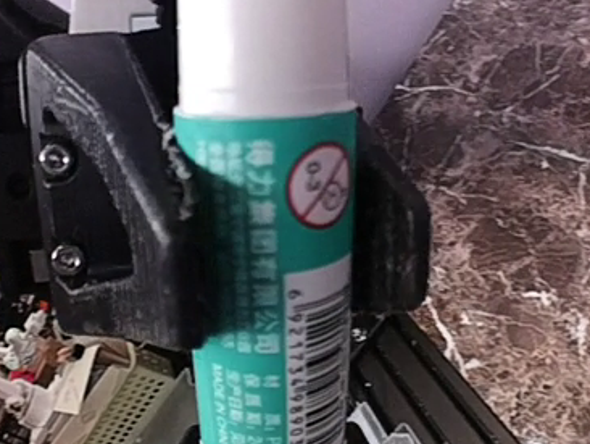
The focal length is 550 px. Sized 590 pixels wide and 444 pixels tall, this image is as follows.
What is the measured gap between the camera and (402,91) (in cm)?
67.8

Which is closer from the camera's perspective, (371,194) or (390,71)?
(371,194)

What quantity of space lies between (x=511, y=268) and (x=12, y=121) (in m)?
0.379

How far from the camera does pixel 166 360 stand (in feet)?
2.615

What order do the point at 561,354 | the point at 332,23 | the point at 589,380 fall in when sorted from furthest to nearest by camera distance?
1. the point at 561,354
2. the point at 589,380
3. the point at 332,23

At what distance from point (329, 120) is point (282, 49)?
0.034ft

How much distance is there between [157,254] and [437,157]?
0.520 m

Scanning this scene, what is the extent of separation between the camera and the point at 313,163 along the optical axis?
6.4 cm

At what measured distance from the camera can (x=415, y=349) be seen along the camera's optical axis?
456 millimetres

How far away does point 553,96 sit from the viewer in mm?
448

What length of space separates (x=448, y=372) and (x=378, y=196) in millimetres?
375

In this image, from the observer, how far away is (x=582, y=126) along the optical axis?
15.98 inches

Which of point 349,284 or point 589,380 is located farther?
point 589,380

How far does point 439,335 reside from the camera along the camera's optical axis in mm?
441

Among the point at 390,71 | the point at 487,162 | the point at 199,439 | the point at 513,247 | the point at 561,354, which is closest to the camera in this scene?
the point at 199,439

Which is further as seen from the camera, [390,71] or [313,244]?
[390,71]

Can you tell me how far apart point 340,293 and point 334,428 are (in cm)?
2.2

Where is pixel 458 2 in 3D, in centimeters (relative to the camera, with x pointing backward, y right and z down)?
(-65.9, 21.6, -28.1)

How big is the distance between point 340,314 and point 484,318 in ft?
1.212

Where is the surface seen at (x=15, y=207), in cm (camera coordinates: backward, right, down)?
(-11.9, -6.6, -0.2)

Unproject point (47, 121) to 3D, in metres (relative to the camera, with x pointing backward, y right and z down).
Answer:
(-0.097, -0.047, -0.018)

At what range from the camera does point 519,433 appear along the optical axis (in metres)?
0.333

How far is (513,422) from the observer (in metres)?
0.342
